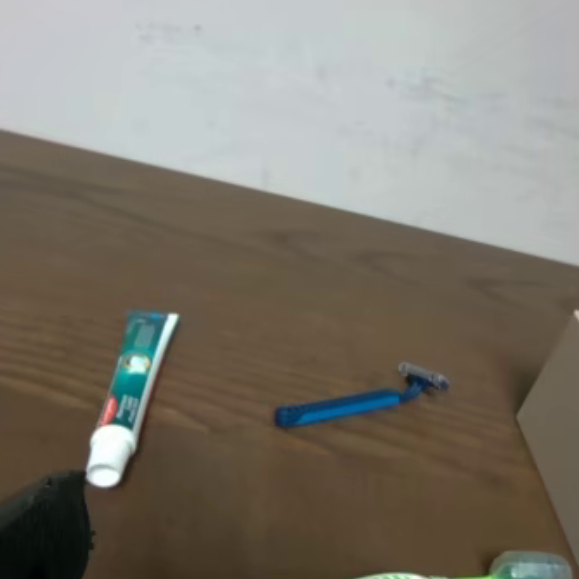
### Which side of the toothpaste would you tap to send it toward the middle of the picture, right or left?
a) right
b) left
b

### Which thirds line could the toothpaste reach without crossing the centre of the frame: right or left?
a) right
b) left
b

